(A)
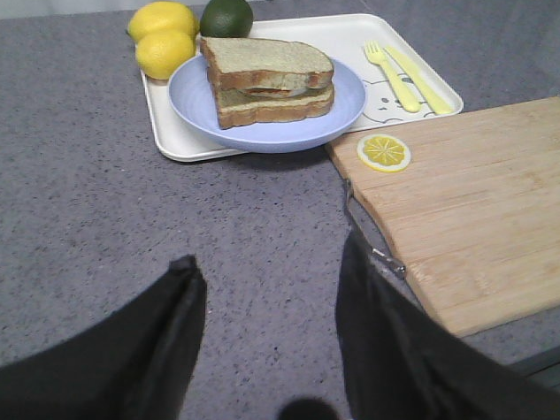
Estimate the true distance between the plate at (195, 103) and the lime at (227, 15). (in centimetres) Around 13.9 cm, point to point.
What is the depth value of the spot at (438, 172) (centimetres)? Maybe 44.5 cm.
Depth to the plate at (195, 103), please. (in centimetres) Roughly 50.3 cm.
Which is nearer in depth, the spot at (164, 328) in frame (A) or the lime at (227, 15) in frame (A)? Closer: the spot at (164, 328) in frame (A)
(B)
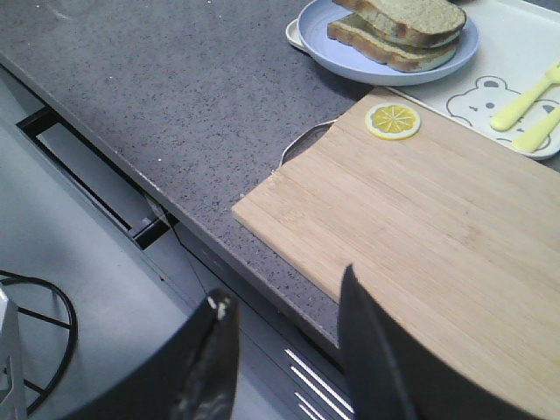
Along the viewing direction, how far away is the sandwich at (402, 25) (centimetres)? 48.8 cm or so.
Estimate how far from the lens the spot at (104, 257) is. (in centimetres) Close to 137.4 cm.
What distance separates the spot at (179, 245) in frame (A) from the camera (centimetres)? Roughly 38.8 cm from the viewpoint.
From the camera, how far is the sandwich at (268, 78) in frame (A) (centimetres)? Roughly 44.2 cm.
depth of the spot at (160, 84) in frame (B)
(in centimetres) 57.2 cm from the camera.
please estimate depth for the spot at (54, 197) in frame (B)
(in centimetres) Depth: 153.9 cm.
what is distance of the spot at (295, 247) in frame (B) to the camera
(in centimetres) The spot at (295, 247) in frame (B) sits about 38.6 cm away.
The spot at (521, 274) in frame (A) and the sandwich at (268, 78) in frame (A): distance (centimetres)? roughly 29.5 cm
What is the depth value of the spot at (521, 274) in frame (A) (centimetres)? That's 37.2 cm.
